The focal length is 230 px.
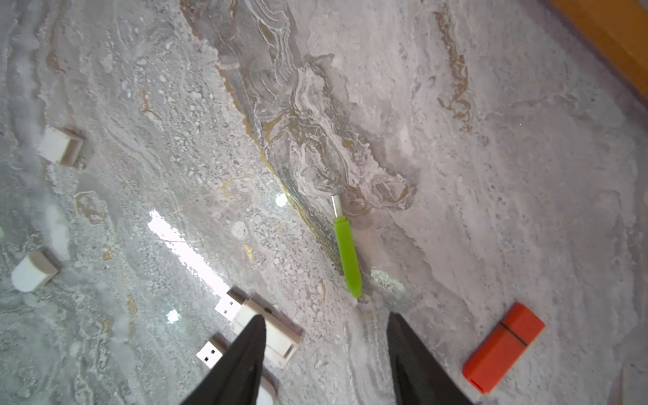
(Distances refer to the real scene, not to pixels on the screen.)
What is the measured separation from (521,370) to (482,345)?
3.2 cm

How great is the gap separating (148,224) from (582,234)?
273 mm

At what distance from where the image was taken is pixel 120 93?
0.458 feet

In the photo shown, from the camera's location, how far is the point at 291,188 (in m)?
0.142

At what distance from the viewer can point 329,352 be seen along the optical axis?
0.475ft

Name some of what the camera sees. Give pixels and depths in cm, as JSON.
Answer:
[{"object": "orange drive", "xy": [502, 347], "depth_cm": 13.7}, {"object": "green usb drive", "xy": [345, 252], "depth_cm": 12.4}, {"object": "table", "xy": [456, 139], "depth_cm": 14.1}]

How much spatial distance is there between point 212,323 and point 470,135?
0.196 metres

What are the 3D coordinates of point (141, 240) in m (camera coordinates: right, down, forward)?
(-0.115, 0.024, 0.142)

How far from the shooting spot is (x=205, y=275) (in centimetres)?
14.3

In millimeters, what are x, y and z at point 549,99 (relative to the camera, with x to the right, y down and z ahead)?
(139, -57, 140)

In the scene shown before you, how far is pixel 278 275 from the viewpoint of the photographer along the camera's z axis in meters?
0.143

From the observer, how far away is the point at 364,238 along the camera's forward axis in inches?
5.62

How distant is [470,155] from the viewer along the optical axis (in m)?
0.141

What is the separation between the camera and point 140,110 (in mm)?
140

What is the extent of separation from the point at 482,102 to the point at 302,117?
11.1 centimetres
